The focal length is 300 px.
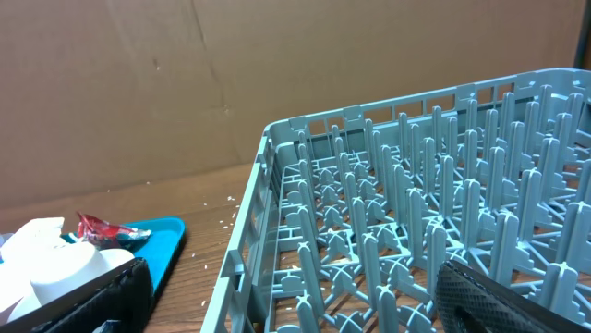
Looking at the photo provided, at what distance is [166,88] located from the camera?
575 mm

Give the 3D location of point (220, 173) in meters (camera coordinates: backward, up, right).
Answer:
(-0.630, -0.017, -0.152)

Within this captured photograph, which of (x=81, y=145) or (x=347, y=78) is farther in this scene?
(x=81, y=145)

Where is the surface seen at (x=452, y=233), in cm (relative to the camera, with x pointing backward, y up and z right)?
(-33.2, -7.6, 17.7)

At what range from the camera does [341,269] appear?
0.29 m

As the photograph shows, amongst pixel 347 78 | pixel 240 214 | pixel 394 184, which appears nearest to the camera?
pixel 240 214

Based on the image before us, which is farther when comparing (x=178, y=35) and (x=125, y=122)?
(x=125, y=122)

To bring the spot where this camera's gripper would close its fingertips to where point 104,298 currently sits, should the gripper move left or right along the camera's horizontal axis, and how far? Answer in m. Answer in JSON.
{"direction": "left", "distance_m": 0.046}

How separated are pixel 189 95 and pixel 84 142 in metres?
0.26

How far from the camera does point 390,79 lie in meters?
0.56

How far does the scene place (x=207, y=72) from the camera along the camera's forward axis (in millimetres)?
561

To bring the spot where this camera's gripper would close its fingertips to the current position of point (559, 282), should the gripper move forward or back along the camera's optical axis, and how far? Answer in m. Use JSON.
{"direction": "forward", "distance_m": 0.093}

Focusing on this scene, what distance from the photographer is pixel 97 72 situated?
0.56 meters

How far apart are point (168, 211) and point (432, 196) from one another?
0.43 m

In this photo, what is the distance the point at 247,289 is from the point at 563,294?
0.22 m

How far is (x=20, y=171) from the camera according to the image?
660mm

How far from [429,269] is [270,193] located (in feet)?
0.70

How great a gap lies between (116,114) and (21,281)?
0.35 m

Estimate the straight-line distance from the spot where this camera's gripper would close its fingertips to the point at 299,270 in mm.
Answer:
223

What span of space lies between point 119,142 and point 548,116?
769 mm

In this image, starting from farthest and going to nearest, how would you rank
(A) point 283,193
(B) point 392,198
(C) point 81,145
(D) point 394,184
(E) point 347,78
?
(C) point 81,145
(E) point 347,78
(A) point 283,193
(B) point 392,198
(D) point 394,184

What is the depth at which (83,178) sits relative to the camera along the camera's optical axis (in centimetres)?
66.8

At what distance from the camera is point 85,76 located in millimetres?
564

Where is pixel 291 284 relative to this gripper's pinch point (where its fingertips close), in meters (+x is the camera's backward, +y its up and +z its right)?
(-0.203, -0.084, -0.001)

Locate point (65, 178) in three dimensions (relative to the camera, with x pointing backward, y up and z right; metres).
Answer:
(-0.668, -0.031, -0.513)

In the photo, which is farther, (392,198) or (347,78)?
(347,78)

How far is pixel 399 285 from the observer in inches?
11.27
